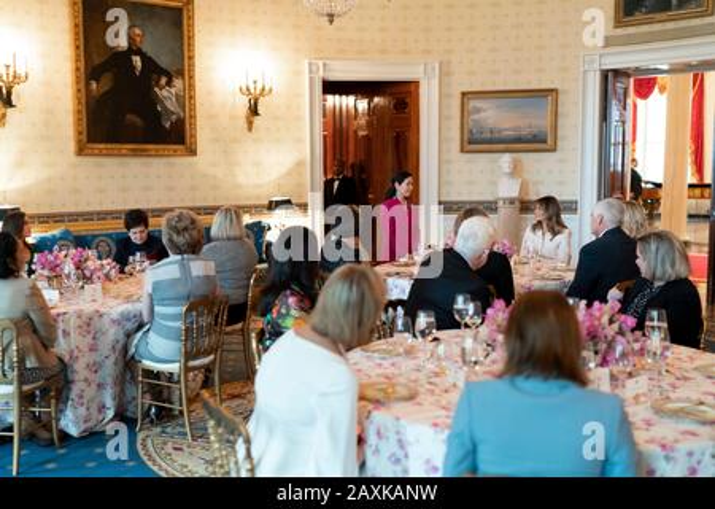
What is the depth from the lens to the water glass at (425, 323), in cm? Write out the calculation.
Edges: (425, 310), (425, 340)
Actual size parallel to the image plane: about 13.2 cm
Apparent size = 340 - 310 = 30 px
Focal length: about 790 px
Depth = focal length * actual size / apparent size = 790 * 13.2 / 30 = 347.6 cm
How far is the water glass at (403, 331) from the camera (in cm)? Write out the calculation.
Edges: (403, 311), (408, 354)
Actual size parallel to the image plane: about 20.2 cm
Apparent size = sqrt((408 - 403)^2 + (354 - 311)^2) = 43 px
Depth = focal length * actual size / apparent size = 790 * 20.2 / 43 = 371.1 cm
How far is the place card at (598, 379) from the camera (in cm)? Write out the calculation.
Edges: (599, 366), (599, 390)
Actual size parallel to the image plane: about 9.3 cm
Apparent size = 390 - 366 = 24 px
Depth = focal length * actual size / apparent size = 790 * 9.3 / 24 = 306.1 cm
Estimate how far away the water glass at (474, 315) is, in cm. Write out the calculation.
Edges: (477, 301), (472, 329)
Actual size parallel to the image plane: about 13.3 cm
Apparent size = sqrt((477 - 472)^2 + (329 - 301)^2) = 28 px
Depth = focal length * actual size / apparent size = 790 * 13.3 / 28 = 375.2 cm
